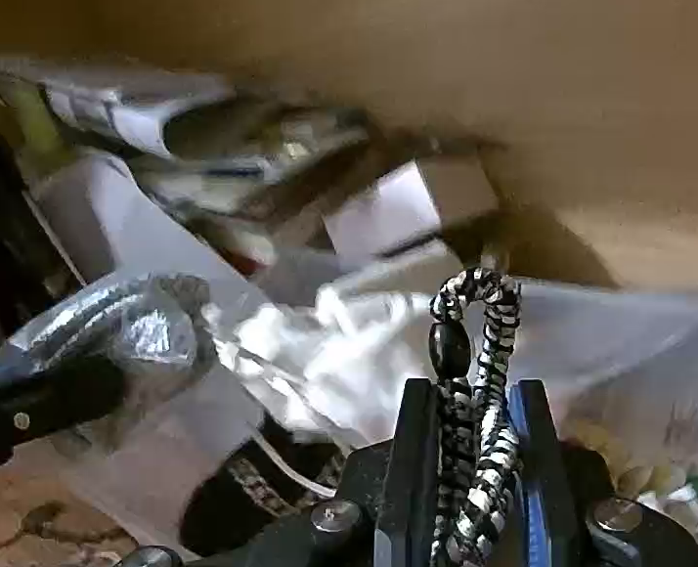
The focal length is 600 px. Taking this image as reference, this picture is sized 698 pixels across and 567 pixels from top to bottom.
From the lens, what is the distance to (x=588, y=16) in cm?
26.2

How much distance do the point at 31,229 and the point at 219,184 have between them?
122 mm

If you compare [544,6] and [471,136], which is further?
[471,136]

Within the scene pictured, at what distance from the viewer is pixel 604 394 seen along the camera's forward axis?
26.7 cm

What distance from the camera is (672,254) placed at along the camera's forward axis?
1.004 ft

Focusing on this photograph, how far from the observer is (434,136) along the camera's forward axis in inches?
13.88

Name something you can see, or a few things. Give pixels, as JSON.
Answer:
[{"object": "black-and-white braided cord", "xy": [479, 389]}]

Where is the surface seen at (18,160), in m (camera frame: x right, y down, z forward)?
(-0.211, -0.071, 0.332)

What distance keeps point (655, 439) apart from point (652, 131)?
0.514 ft

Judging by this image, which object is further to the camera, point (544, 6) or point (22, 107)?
point (22, 107)

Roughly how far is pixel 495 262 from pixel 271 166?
0.129 metres

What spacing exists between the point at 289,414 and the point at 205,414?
0.147 ft

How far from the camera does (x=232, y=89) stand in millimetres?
349

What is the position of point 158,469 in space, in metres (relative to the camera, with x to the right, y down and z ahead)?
(-0.066, 0.062, 0.191)

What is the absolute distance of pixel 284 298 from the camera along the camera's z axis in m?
0.314

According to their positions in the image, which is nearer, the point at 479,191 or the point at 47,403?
the point at 47,403

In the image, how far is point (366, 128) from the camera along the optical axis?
1.225 feet

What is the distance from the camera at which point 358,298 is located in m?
0.179
